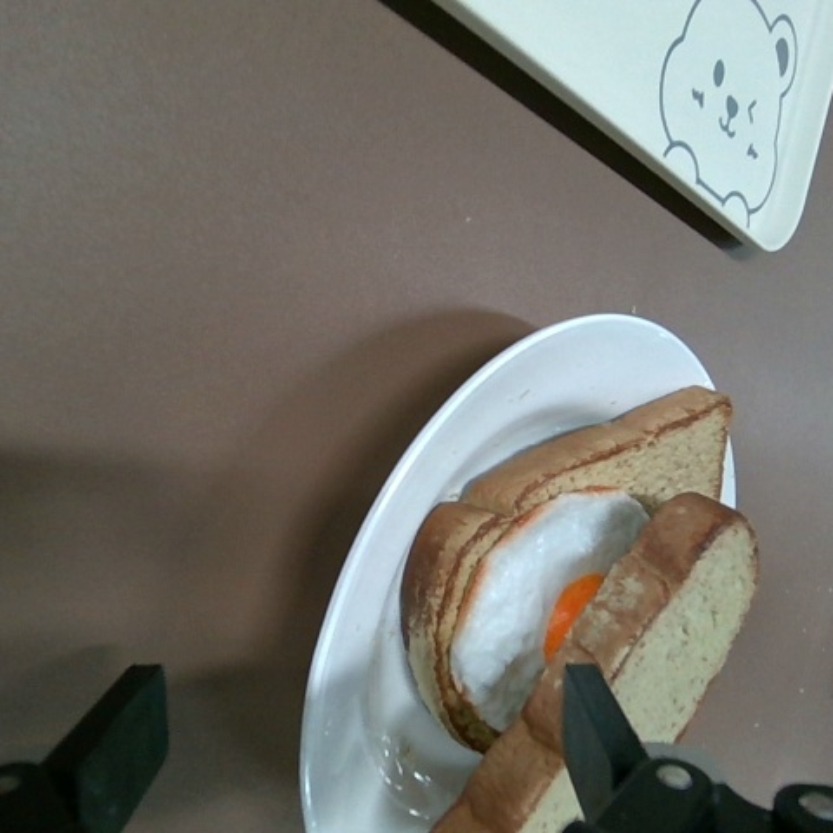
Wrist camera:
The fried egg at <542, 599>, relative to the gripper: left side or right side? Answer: Right.
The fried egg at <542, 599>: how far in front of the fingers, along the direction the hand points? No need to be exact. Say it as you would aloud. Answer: Forty-seven millimetres.
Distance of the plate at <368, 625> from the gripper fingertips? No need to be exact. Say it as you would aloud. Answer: Eighteen millimetres.
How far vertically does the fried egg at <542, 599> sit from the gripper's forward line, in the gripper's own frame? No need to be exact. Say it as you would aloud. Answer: Three millimetres up.
